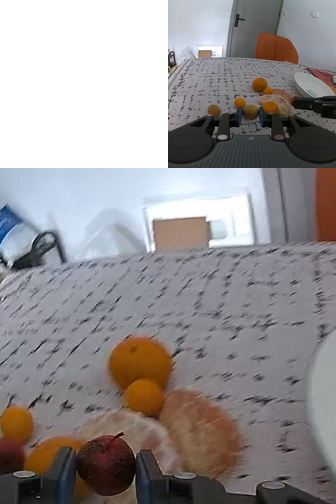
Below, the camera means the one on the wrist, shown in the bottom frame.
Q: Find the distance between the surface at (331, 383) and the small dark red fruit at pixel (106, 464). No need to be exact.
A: 14 centimeters
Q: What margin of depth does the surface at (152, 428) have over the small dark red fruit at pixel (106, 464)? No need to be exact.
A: 10 centimeters
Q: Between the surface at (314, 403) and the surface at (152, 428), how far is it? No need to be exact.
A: 9 centimeters
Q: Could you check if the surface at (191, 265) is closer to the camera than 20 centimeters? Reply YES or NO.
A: NO
